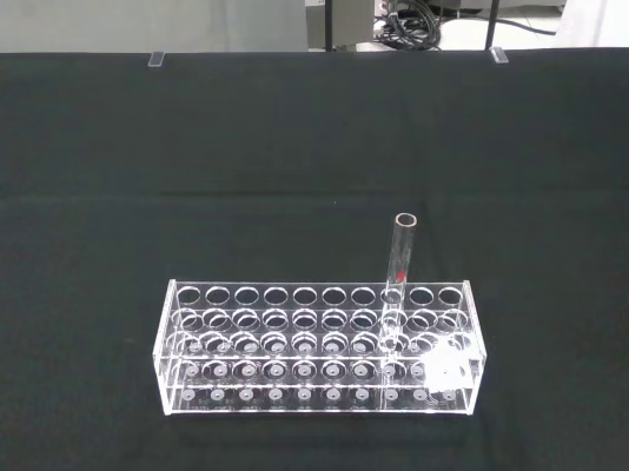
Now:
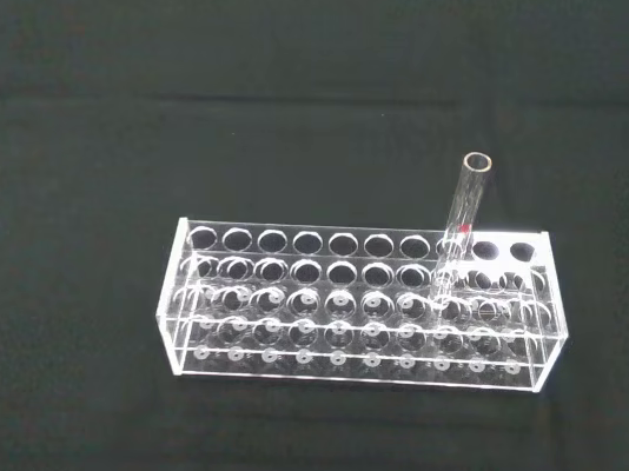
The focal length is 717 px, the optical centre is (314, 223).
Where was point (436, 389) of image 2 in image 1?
[388, 416]
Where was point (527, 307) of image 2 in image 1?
[456, 341]
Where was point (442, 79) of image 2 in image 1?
[383, 171]
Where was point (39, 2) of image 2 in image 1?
[37, 117]
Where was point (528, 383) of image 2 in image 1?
[462, 405]
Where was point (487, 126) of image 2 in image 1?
[422, 207]
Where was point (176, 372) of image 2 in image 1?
[166, 412]
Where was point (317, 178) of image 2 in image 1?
[281, 251]
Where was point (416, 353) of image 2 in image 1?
[369, 383]
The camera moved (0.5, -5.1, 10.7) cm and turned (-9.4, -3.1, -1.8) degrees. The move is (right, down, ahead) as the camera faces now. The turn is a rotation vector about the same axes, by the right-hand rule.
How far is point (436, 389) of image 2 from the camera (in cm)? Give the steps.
In image 1: (388, 416)
Lens distortion: small
Corrected for the turn = (388, 416) rotated by (9.4, 3.1, 1.8) degrees = (421, 298)
Disparity in y = 298 - 389 = -91 px
Pixels from centre = 298 - 223 = 75 px
Depth = (focal length * move down - pixels from centre * move ahead) / disparity = (717 * (-5.1) - 75 * 10.7) / (-91) = (-3656.7 - 802.5) / (-91) = -4459.2 / (-91) = 49.0 cm
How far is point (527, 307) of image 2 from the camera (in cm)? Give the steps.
In image 1: (456, 341)
Lens distortion: small
Corrected for the turn = (456, 341) rotated by (9.4, 3.1, 1.8) degrees = (493, 228)
Disparity in y = 228 - 307 = -79 px
Pixels from centre = 228 - 223 = 5 px
Depth = (focal length * move down - pixels from centre * move ahead) / disparity = (717 * (-5.1) - 5 * 10.7) / (-79) = (-3656.7 - 53.5) / (-79) = -3710.2 / (-79) = 47.0 cm
